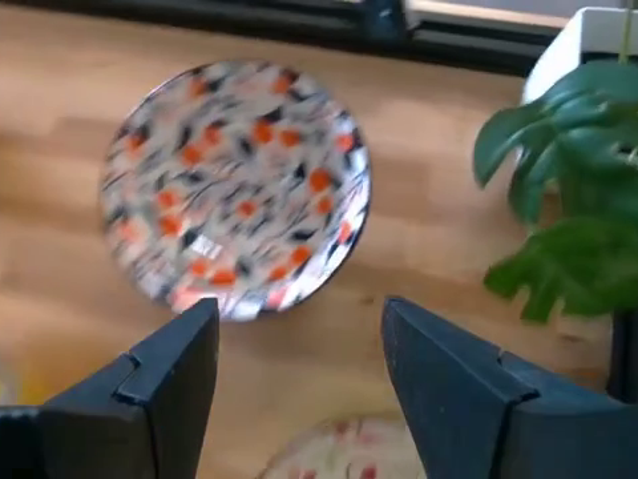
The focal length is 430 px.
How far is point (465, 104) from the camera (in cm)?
24.8
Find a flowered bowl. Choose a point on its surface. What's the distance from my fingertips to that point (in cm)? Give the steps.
Where the fingertips would meet: at (306, 314), depth ≈ 10.9 cm
Flowered bowl: at (237, 186), depth ≈ 21.2 cm
Forward = object depth - fingertip depth = 21.2 - 10.9 = 10.3 cm
Right of the fingertips ≈ -2.4 cm
Down from the fingertips ≈ -4.5 cm
Straight-line distance = sqrt(forward^2 + right^2 + down^2) = sqrt(10.3^2 + (-2.4)^2 + (-4.5)^2) = 11.5 cm
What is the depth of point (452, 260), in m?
0.231
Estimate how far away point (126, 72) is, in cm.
26.9
